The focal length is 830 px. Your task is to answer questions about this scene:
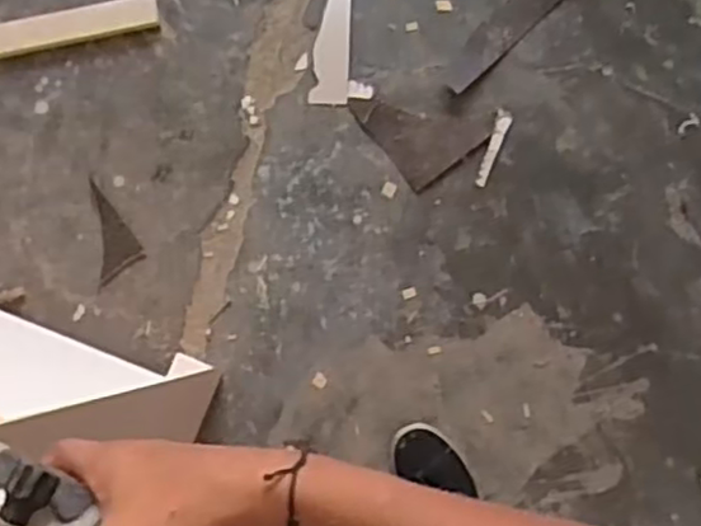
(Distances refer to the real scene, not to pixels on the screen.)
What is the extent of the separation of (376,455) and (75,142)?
68.7cm

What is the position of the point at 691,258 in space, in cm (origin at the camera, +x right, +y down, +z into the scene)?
(53.6, -0.7, 129.5)

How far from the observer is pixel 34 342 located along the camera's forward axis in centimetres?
118.4

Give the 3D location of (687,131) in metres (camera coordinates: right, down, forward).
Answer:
(0.544, -0.212, 1.317)

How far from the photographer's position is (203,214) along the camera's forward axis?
1315 mm

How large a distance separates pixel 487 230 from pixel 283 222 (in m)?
0.320

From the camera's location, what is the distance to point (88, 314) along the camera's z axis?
1.300 m

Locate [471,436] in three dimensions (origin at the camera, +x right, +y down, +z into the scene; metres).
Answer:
(0.183, 0.260, 1.268)

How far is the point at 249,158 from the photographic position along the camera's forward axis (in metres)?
1.328

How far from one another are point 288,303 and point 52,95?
1.690ft

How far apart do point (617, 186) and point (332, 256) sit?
18.35 inches

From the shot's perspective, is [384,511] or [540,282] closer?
[384,511]

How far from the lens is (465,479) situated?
1213 millimetres

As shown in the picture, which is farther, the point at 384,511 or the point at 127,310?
the point at 127,310

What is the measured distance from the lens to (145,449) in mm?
379

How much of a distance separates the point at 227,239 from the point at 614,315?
0.605 meters

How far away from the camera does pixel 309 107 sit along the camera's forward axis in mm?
1332

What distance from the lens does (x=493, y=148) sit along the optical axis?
131.6 cm

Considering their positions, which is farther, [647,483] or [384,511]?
[647,483]

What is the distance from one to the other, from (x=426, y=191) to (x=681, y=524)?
0.629 meters

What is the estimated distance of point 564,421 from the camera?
1257 millimetres
